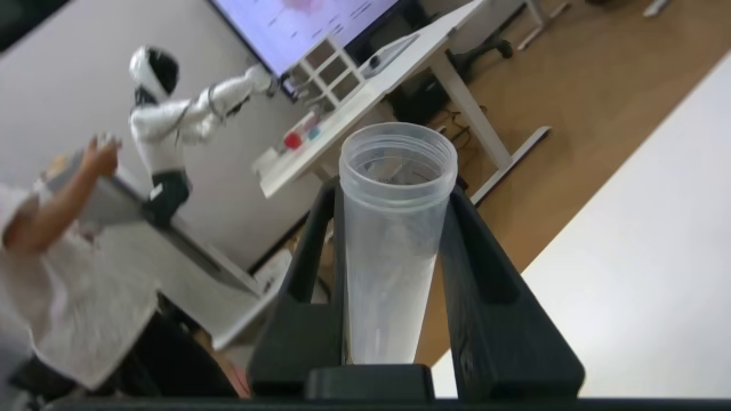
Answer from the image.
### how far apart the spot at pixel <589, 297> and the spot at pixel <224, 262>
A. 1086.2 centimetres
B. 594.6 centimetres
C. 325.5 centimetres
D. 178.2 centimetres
D. 178.2 centimetres

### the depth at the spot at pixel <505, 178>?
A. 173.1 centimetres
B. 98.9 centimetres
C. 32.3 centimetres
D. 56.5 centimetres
A. 173.1 centimetres

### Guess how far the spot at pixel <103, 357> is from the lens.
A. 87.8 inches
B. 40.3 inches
B. 40.3 inches

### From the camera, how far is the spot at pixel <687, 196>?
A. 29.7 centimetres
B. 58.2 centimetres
A. 29.7 centimetres

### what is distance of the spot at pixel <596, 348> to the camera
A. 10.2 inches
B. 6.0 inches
A. 10.2 inches

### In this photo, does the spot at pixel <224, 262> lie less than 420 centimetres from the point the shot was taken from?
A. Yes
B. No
A. Yes

